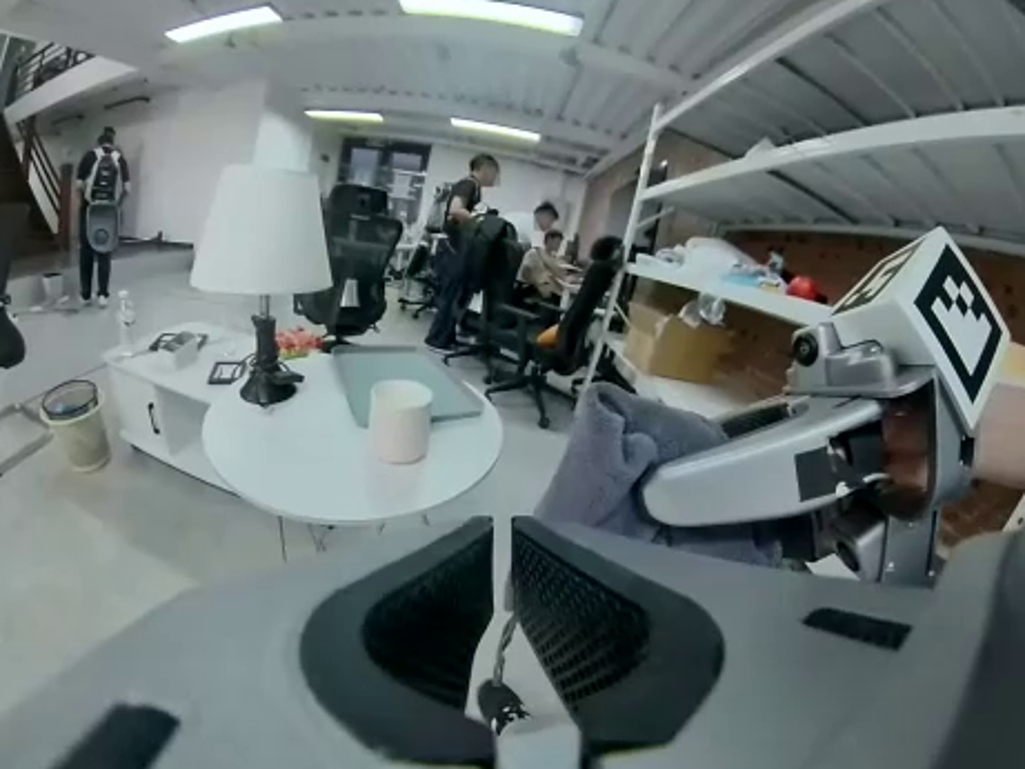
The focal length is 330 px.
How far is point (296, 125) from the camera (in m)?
3.946
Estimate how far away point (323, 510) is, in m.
0.326
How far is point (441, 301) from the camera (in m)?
2.482
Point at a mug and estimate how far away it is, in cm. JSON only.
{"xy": [403, 421], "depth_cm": 41.7}
